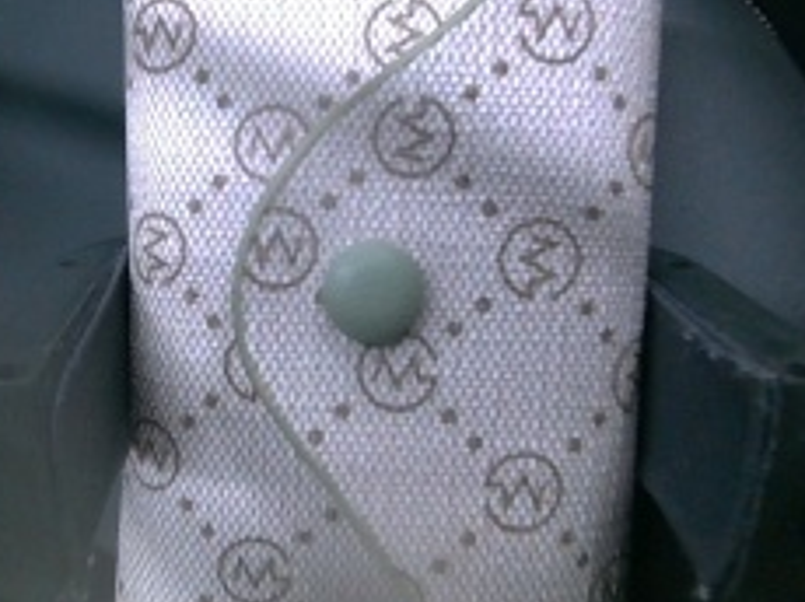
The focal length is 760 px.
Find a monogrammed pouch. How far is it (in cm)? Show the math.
Location: (397, 281)
Opposite edges: (129, 263), (643, 272)
Span in pixels = sqrt((643 - 129)**2 + (272 - 263)**2) = 514 px
Physical span ~ 5.5 cm
Distance from the camera = focal length * physical span / span in pixels = 760 * 5.5 / 514 = 8.1 cm
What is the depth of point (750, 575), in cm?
6.7
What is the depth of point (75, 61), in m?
0.148
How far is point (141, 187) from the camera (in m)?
0.085
